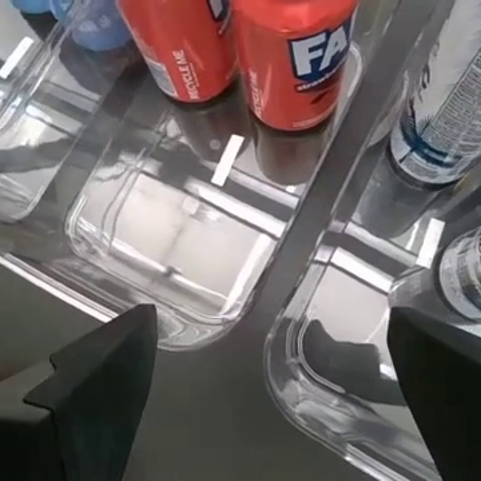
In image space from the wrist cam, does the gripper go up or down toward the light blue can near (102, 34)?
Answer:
Up
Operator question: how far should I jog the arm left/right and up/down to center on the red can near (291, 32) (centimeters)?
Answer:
1.8cm to the right, 7.7cm up
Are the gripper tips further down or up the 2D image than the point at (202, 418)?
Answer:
Up
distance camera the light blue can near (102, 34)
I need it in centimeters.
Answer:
~31.2cm
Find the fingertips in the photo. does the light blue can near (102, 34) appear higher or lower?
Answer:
Higher
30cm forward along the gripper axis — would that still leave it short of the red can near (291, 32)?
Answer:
No
